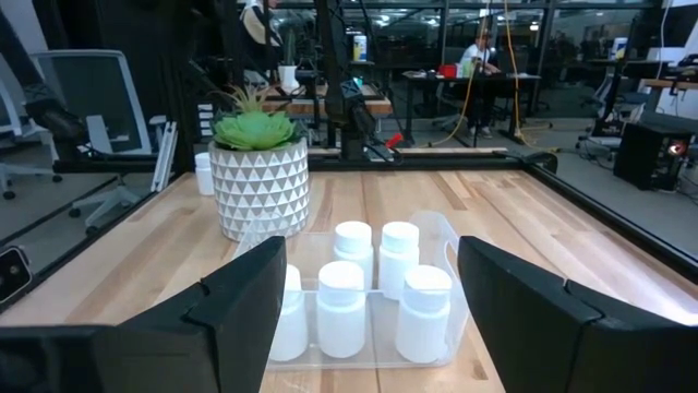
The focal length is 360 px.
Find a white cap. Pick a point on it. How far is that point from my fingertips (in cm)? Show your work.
Where the fingertips would meet: at (382, 257), depth ≈ 10.9 cm
White cap: at (400, 233), depth ≈ 33.0 cm
Forward = object depth - fingertip depth = 33.0 - 10.9 = 22.1 cm
Right of the fingertips ≈ 3.9 cm
Down from the fingertips ≈ 1.5 cm
Distance = √(forward² + right² + down²) = √(22.1² + 3.9² + 1.5²) = 22.5 cm
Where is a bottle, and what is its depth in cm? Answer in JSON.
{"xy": [425, 300], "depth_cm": 24.7}
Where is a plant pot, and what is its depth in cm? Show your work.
Location: (260, 178)
Edge pixels: (214, 192), (307, 187)
Size in pixels = √((307 - 214)² + (192 - 187)²) = 93 px
Real size ≈ 12.2 cm
Distance = focal length · real size / size in pixels = 360 · 12.2 / 93 = 47.2 cm
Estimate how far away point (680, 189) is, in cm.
280.1
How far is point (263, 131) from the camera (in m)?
0.441
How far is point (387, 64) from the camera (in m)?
3.809
